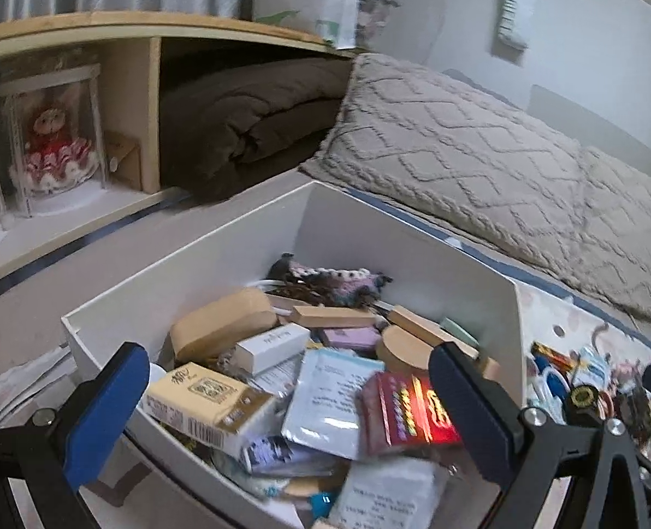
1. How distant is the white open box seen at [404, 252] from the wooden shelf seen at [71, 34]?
Approx. 454 mm
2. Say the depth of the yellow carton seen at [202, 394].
Approx. 184 mm
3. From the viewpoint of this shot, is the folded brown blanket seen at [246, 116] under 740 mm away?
Yes
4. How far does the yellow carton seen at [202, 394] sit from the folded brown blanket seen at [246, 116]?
Approx. 420 mm
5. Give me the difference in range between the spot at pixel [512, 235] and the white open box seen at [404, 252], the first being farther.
Approx. 273 mm
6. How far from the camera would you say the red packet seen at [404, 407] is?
Approx. 198 mm
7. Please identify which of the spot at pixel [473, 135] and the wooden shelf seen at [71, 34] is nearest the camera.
The wooden shelf seen at [71, 34]
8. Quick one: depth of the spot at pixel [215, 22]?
Approx. 394 mm
